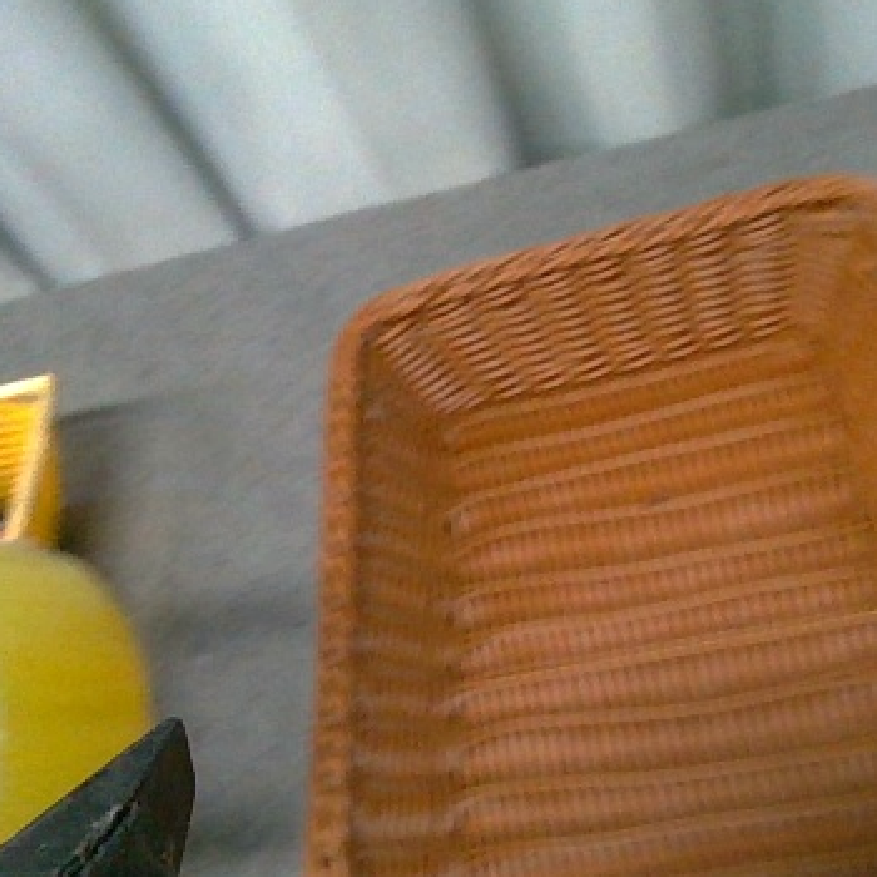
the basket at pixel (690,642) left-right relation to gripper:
right
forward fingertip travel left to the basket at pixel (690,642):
9.2in
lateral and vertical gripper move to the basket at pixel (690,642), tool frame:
right by 2.5in and down by 6.4in
